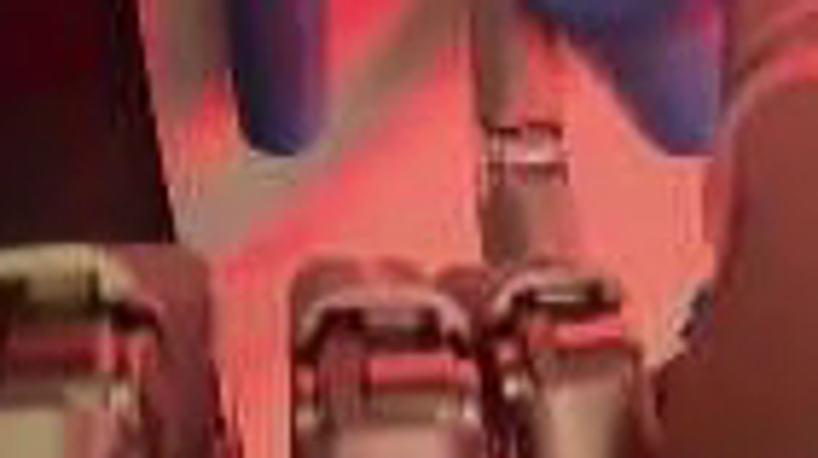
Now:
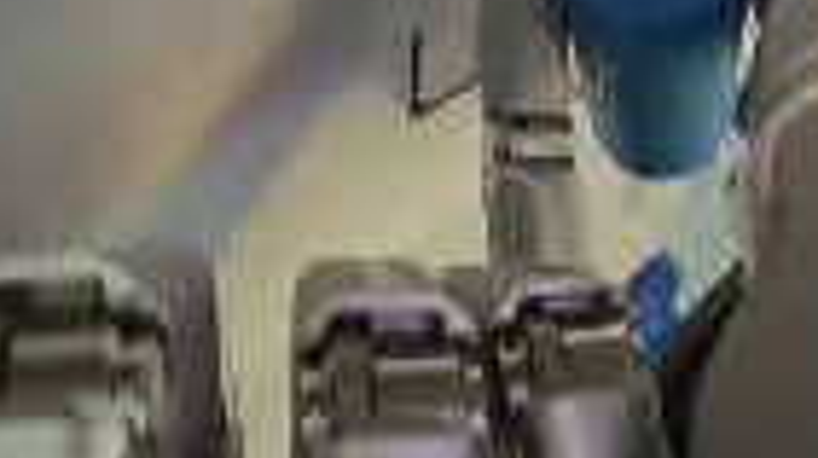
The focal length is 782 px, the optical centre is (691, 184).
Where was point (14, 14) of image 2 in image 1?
out of view
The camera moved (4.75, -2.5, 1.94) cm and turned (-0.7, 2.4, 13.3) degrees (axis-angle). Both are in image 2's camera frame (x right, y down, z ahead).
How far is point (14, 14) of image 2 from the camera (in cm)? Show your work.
Same point in image 1: out of view, so can't triangulate
Depth: about 7.8 cm
